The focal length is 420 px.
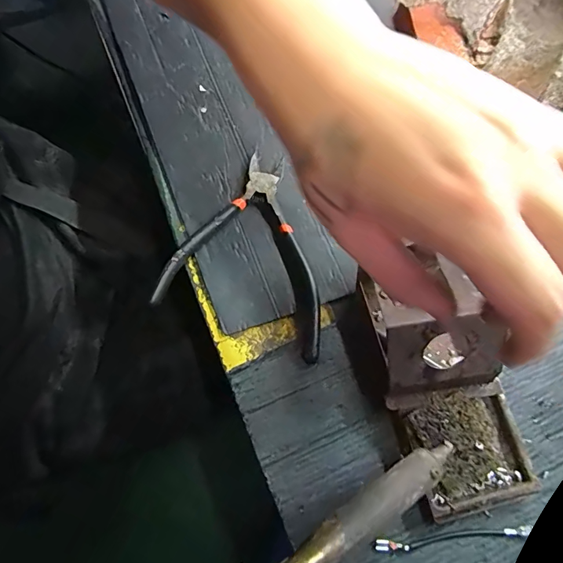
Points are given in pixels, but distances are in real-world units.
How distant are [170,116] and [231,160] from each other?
0.068 meters

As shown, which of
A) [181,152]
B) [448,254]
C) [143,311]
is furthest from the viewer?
[143,311]

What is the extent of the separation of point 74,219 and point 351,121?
360 mm

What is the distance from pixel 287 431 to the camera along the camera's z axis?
28.7cm

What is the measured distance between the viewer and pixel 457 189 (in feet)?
0.408

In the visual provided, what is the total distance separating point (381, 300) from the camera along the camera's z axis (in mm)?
241

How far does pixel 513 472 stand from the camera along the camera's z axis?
271 mm

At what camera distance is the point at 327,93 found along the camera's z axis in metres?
0.144

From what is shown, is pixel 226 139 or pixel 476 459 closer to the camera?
pixel 476 459

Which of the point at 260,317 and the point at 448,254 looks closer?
the point at 448,254

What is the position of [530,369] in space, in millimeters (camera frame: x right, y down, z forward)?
(178, 63, 301)

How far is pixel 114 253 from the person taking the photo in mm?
440

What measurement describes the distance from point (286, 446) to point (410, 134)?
22.3cm

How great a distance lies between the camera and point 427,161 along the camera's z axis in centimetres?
12.8

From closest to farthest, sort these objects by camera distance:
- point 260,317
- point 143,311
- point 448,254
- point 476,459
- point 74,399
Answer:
point 448,254, point 476,459, point 260,317, point 74,399, point 143,311

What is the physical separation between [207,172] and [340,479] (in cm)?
25.0

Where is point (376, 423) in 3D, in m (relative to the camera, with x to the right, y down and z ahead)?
(0.065, 0.097, 0.288)

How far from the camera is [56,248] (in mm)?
404

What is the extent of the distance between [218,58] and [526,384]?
0.362 m

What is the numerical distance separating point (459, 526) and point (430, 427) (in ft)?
0.227

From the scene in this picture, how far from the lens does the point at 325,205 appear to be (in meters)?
0.160

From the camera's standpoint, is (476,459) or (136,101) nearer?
(476,459)

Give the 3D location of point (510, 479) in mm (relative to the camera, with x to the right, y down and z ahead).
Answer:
(147, 127, 269)
